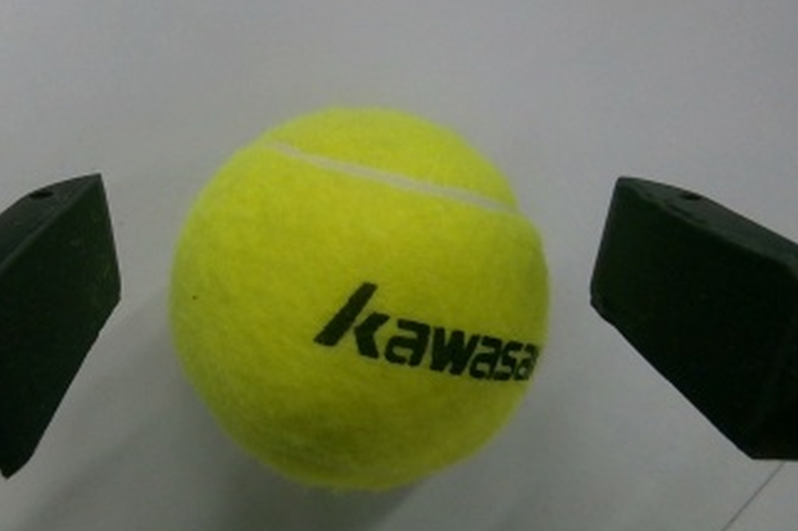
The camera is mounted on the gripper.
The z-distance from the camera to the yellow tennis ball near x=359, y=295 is 6.8 centimetres.
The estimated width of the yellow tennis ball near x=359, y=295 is 5.7 centimetres.
